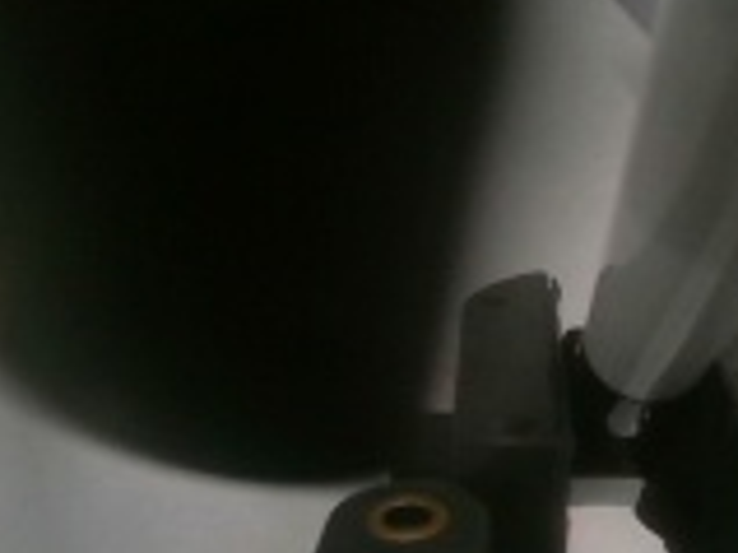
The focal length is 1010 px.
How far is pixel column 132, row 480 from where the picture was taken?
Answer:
20 centimetres.
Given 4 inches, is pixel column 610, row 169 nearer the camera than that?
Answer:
Nope.
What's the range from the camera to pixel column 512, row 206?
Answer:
22 centimetres.
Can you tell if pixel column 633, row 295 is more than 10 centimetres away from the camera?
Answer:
Nope.
